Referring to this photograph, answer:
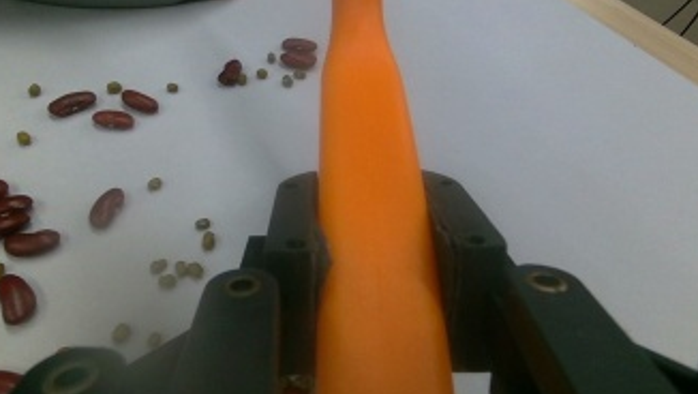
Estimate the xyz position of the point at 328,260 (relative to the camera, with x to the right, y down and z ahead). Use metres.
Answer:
(-0.004, 0.011, 0.083)

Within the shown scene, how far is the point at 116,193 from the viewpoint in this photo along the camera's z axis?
158 millimetres

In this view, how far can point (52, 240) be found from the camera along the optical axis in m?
0.143

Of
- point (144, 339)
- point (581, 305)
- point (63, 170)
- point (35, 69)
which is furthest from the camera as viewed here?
point (35, 69)

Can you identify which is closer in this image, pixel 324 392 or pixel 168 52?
pixel 324 392

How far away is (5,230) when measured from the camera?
0.140 m

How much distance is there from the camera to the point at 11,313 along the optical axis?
0.128m

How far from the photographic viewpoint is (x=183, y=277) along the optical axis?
147mm

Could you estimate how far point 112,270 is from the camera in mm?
143

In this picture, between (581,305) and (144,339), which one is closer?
(581,305)

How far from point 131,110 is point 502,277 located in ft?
0.541

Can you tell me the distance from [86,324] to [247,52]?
0.466 ft

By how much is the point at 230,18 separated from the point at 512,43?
0.160 meters

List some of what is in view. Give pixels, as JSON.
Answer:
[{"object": "brush handle", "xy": [367, 88]}]

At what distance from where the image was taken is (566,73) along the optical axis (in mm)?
263

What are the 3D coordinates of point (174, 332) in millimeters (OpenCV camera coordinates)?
(-52, 40, 136)

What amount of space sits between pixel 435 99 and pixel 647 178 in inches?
4.09

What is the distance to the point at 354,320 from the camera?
76 mm
